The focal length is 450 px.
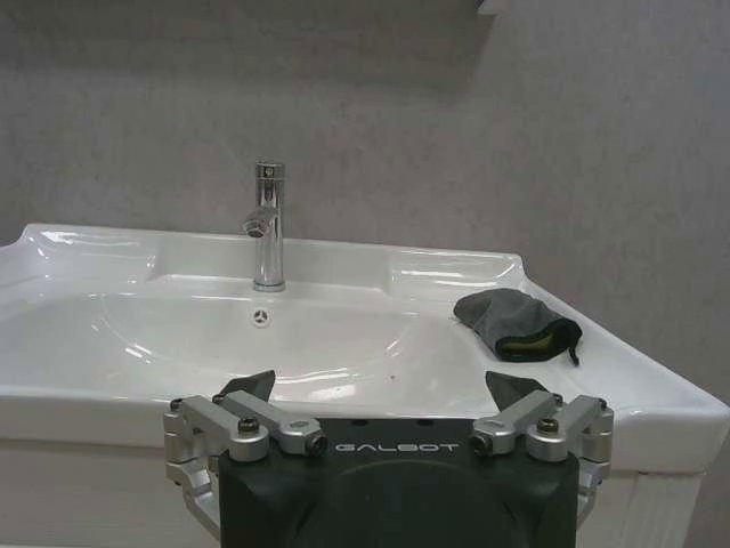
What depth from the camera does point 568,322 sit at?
475 millimetres

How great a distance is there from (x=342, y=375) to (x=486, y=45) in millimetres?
543

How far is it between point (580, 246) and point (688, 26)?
1.195ft

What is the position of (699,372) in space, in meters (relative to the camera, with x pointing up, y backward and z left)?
(-0.175, -0.812, -0.625)

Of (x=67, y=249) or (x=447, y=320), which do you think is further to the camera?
(x=67, y=249)

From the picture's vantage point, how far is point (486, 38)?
2.224 ft

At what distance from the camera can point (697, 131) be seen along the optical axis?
0.716 metres

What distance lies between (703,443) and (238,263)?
0.617 metres

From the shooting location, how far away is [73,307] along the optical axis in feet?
1.924

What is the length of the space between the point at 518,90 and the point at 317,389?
0.550 metres

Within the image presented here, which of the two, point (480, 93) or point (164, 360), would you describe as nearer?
point (164, 360)

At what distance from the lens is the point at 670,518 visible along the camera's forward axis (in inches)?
13.31

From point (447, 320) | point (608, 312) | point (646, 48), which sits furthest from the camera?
point (608, 312)

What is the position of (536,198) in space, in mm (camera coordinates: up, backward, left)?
(132, -736, -293)

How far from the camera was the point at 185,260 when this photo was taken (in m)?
0.719

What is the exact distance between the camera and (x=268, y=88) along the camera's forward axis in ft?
2.262

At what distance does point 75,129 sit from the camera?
2.294 feet

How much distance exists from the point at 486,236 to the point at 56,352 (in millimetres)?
637

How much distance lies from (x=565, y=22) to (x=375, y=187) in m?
0.381

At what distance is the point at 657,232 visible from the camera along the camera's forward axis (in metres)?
0.753

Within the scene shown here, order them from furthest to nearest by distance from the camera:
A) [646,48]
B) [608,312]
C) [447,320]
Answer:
[608,312] → [646,48] → [447,320]

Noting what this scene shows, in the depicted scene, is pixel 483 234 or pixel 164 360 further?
pixel 483 234

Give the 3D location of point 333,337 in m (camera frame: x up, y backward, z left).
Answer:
(-0.086, -0.642, 0.038)
